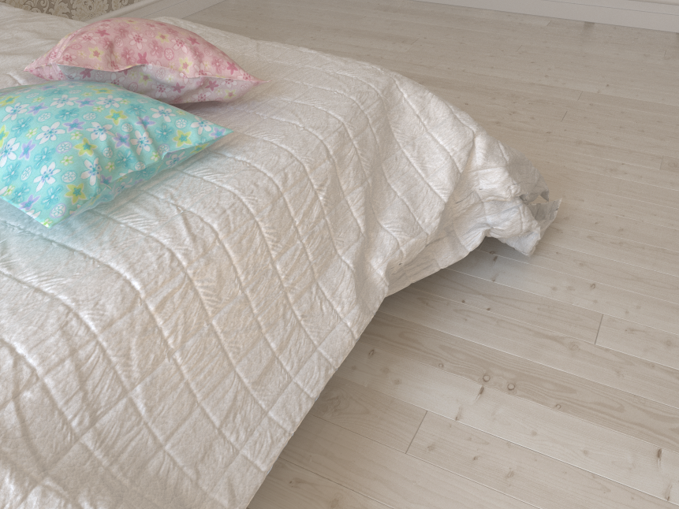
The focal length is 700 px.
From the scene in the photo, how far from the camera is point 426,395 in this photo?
1.40m

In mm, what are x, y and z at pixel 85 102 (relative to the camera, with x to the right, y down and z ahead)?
(-379, -225, 1009)

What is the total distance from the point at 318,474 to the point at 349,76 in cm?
78

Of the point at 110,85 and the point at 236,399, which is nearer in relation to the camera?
the point at 236,399

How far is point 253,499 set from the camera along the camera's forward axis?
3.97 feet

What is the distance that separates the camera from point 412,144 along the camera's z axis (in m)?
1.46

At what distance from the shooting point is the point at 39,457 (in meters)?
0.75

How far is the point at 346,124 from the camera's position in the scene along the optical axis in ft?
4.28

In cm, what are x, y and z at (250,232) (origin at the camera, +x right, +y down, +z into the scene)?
(-14, -3, 106)

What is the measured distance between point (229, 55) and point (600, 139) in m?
1.38

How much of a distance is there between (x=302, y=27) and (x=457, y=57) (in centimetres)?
83

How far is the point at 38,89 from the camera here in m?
1.03

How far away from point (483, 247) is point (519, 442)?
0.62 m

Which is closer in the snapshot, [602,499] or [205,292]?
[205,292]

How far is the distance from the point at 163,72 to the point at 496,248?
1.00 meters

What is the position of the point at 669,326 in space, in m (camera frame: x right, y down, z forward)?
(0.72, 0.16, 1.58)

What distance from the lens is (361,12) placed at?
11.7 feet

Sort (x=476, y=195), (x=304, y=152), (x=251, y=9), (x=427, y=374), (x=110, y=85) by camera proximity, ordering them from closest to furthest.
(x=110, y=85) → (x=304, y=152) → (x=427, y=374) → (x=476, y=195) → (x=251, y=9)

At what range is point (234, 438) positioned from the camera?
959 mm

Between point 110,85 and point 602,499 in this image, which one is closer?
point 110,85

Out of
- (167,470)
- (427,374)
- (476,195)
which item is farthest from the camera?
(476,195)

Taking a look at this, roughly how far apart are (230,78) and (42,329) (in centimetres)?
60

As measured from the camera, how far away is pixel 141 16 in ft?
10.6
